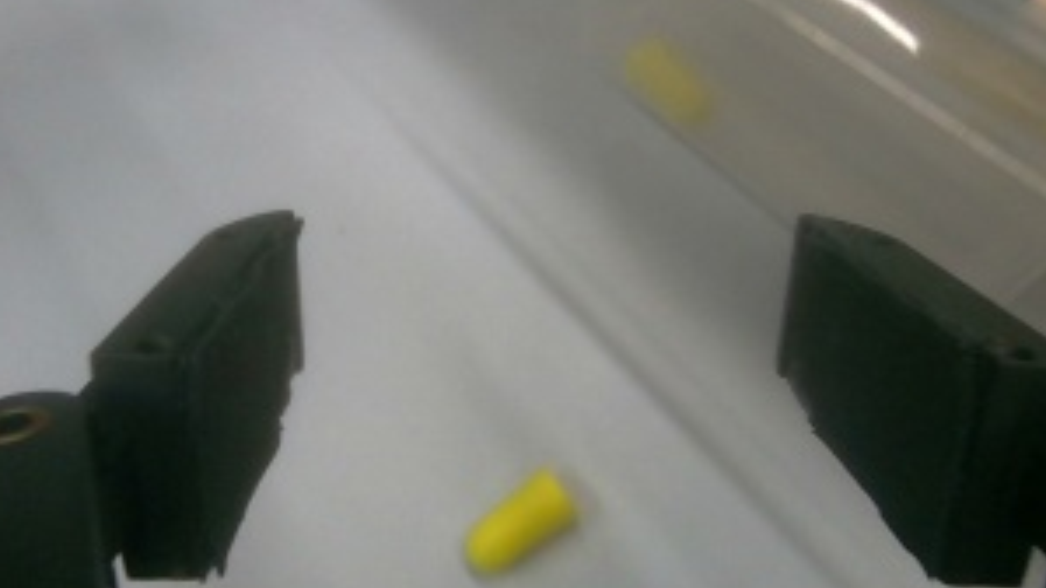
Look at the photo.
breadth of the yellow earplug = 0.011 metres
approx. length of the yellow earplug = 0.025 metres
